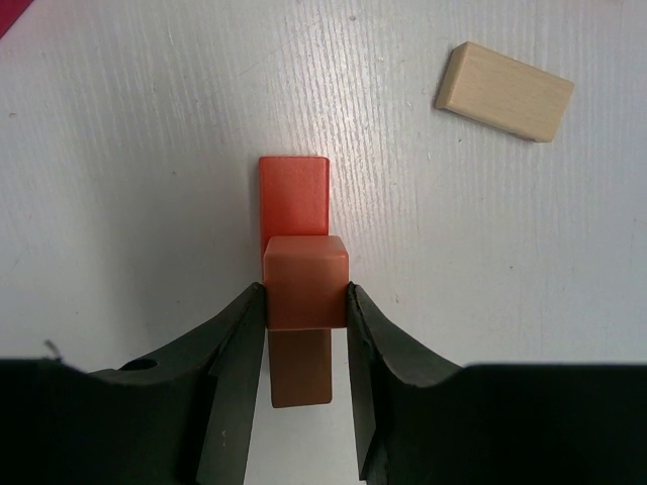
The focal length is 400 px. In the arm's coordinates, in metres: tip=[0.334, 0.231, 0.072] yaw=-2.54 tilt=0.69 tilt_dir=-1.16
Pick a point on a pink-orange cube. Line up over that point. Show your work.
Pink-orange cube: pixel (305, 281)
Where the gripper would land: (307, 292)
Error right in the picture: about 0.000 m
Error up in the picture: about 0.006 m
Picture right, in the arm's axes = (cos(yaw), sin(yaw)) = (cos(-2.54), sin(-2.54)) = (-0.824, -0.566)
Picture up, in the arm's axes = (-sin(yaw), cos(yaw)) = (0.566, -0.824)
Move = error right * picture right + error up * picture up = 0.000 * (-0.824, -0.566) + 0.006 * (0.566, -0.824) = (0.003, -0.005) m
Target = tip + move = (0.334, 0.231) + (0.003, -0.005) = (0.337, 0.226) m
Length of the move = sqrt(0.003^2 + (-0.005)^2) = 0.006 m
Lined up before moving (within 0.02 m)? 0.006 < 0.02, so yes
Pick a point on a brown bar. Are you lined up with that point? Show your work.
Brown bar: pixel (301, 369)
Where the gripper would land: (307, 292)
Error right in the picture: about 0.001 m
Error up in the picture: about -0.048 m
Picture right, in the arm's axes = (cos(yaw), sin(yaw)) = (cos(-2.54), sin(-2.54)) = (-0.824, -0.566)
Picture up, in the arm's axes = (-sin(yaw), cos(yaw)) = (0.566, -0.824)
Move = error right * picture right + error up * picture up = 0.001 * (-0.824, -0.566) + (-0.048) * (0.566, -0.824) = (-0.028, 0.039) m
Target = tip + move = (0.334, 0.231) + (-0.028, 0.039) = (0.306, 0.270) m
Length of the move = sqrt((-0.028)^2 + 0.039^2) = 0.048 m
Lined up (within 0.02 m)? 0.048 >= 0.02, so no
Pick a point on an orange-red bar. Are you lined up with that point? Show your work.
Orange-red bar: pixel (293, 197)
Where the gripper would land: (307, 292)
Error right in the picture: about -0.003 m
Error up in the picture: about 0.033 m
Picture right, in the arm's axes = (cos(yaw), sin(yaw)) = (cos(-2.54), sin(-2.54)) = (-0.824, -0.566)
Picture up, in the arm's axes = (-sin(yaw), cos(yaw)) = (0.566, -0.824)
Move = error right * picture right + error up * picture up = -0.003 * (-0.824, -0.566) + 0.033 * (0.566, -0.824) = (0.021, -0.025) m
Target = tip + move = (0.334, 0.231) + (0.021, -0.025) = (0.355, 0.206) m
Length of the move = sqrt(0.021^2 + (-0.025)^2) = 0.033 m
Lined up (within 0.02 m)? 0.033 >= 0.02, so no
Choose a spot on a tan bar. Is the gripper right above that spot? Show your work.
Tan bar: pixel (503, 91)
Where the gripper would land: (307, 292)
Error right in the picture: about 0.098 m
Error up in the picture: about 0.082 m
Picture right, in the arm's axes = (cos(yaw), sin(yaw)) = (cos(-2.54), sin(-2.54)) = (-0.824, -0.566)
Picture up, in the arm's axes = (-sin(yaw), cos(yaw)) = (0.566, -0.824)
Move = error right * picture right + error up * picture up = 0.098 * (-0.824, -0.566) + 0.082 * (0.566, -0.824) = (-0.034, -0.123) m
Target = tip + move = (0.334, 0.231) + (-0.034, -0.123) = (0.300, 0.108) m
Length of the move = sqrt((-0.034)^2 + (-0.123)^2) = 0.128 m
Lined up (within 0.02 m)? 0.128 >= 0.02, so no
